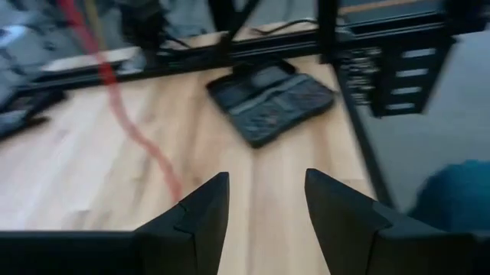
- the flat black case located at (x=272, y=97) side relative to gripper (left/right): right
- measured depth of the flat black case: 397mm
